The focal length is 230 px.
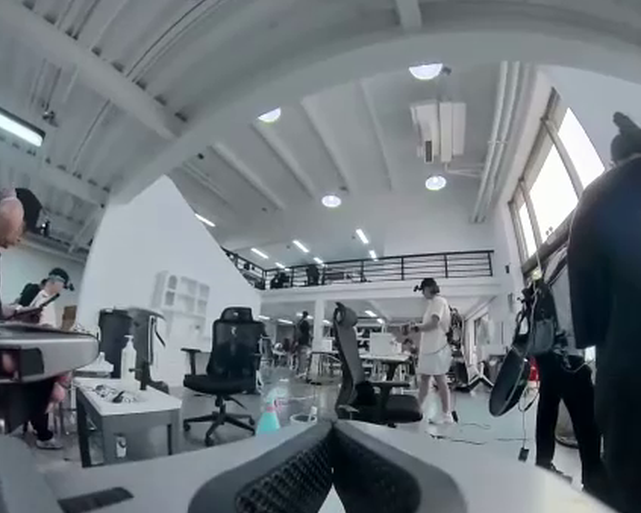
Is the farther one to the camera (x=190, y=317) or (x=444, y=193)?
(x=444, y=193)

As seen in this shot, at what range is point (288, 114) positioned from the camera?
18.340 feet

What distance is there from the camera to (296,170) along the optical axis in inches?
278.14

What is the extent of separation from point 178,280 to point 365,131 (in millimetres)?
5604

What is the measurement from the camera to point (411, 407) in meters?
1.153

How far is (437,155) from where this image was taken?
5.122 m

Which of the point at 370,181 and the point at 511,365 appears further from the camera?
the point at 370,181

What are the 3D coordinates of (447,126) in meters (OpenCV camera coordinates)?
(2.628, -2.878, 4.346)

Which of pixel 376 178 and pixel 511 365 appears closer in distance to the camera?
pixel 511 365

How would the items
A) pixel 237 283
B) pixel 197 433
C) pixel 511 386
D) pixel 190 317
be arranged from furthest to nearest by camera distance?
pixel 237 283 → pixel 190 317 → pixel 197 433 → pixel 511 386

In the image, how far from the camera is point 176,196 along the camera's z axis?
4109 millimetres

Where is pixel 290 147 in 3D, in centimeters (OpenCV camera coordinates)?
(-88.0, -316.7, 657.2)

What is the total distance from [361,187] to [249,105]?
21.123ft

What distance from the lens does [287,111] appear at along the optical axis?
18.064 ft

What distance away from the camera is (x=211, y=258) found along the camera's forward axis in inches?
187.45

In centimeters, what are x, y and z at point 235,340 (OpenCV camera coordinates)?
(-86.4, 81.7, 211.1)

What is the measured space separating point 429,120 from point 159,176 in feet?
16.177

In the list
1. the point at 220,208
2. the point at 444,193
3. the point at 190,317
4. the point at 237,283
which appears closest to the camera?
the point at 190,317

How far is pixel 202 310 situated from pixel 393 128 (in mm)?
6081

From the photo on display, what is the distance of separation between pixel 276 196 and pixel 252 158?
174.7cm

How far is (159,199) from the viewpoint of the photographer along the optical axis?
3755mm

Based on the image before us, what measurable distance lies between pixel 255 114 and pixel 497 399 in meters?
2.539

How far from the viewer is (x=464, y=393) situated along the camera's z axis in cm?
337.9
